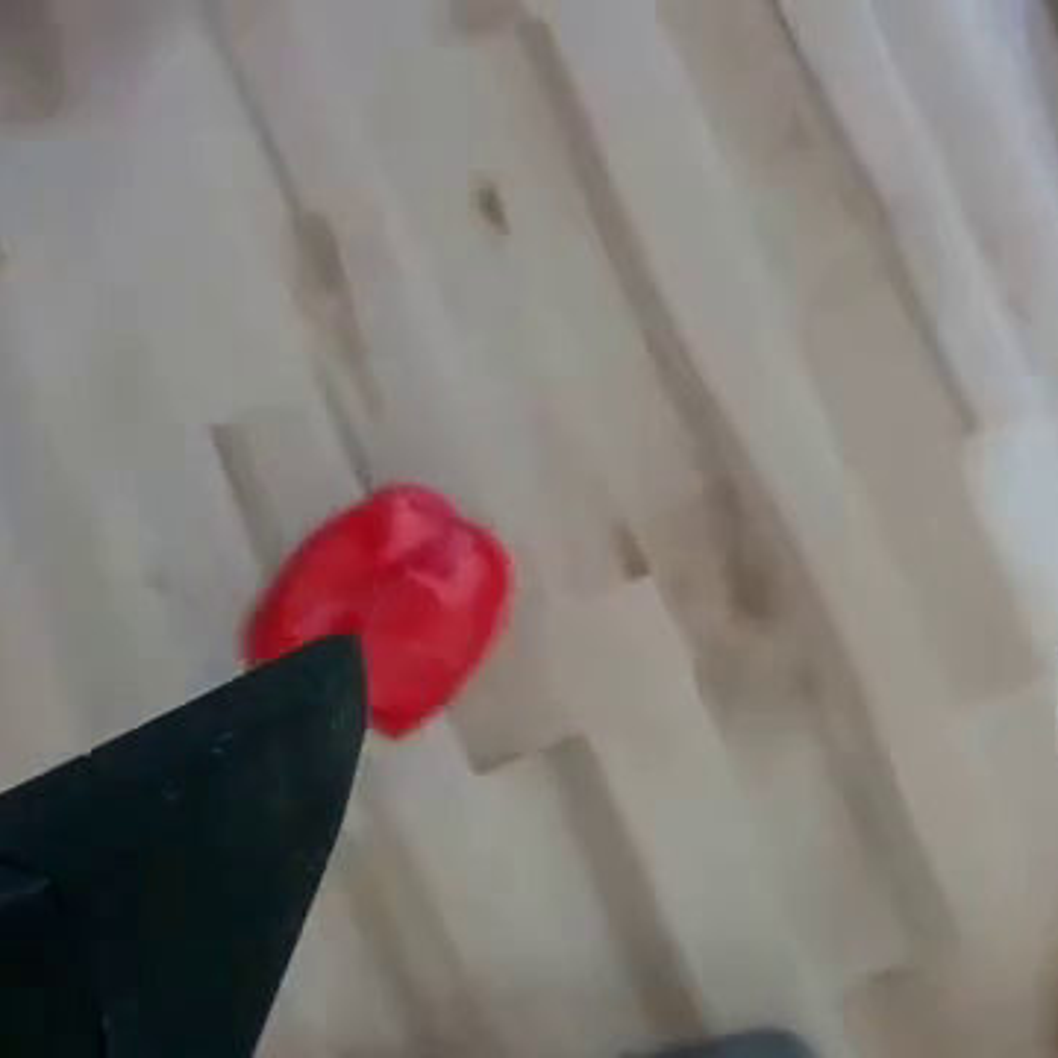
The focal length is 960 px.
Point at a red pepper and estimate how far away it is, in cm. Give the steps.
Pixel: (398, 574)
Edges: (294, 551), (483, 653)
Apparent size = √((483 - 294)² + (653 - 551)²) = 215 px
Actual size ≈ 6.5 cm
Distance from the camera = focal length × actual size / apparent size = 960 × 6.5 / 215 = 29.0 cm
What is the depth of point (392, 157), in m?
0.368
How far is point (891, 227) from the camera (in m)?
0.392
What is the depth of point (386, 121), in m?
0.369
